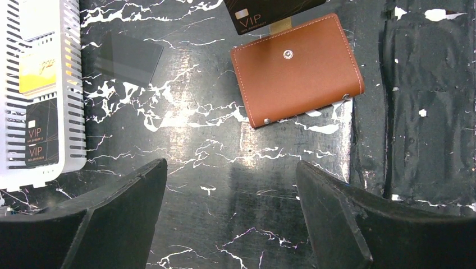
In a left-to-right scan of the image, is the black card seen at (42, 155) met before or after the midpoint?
before
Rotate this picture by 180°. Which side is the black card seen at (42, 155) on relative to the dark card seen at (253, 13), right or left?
right
